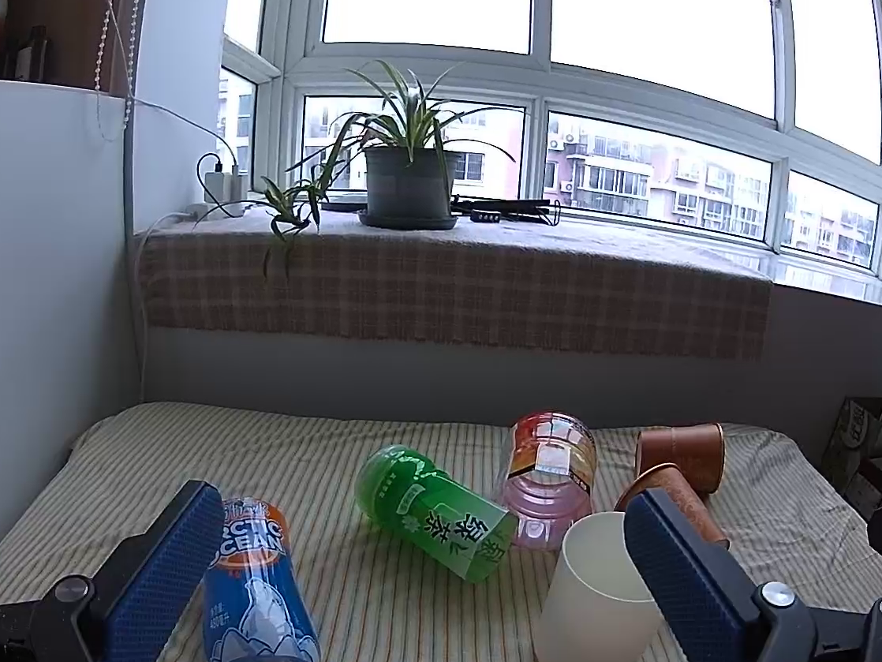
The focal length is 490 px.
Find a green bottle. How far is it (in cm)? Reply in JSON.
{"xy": [434, 523], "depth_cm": 31.4}
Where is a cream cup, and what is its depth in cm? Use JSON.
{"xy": [588, 614], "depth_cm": 20.6}
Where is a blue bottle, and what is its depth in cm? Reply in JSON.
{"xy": [256, 602], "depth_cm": 22.0}
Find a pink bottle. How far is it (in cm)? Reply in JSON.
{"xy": [548, 488], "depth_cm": 33.9}
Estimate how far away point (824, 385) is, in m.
0.641
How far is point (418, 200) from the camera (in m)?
0.659
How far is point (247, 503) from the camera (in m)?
0.291
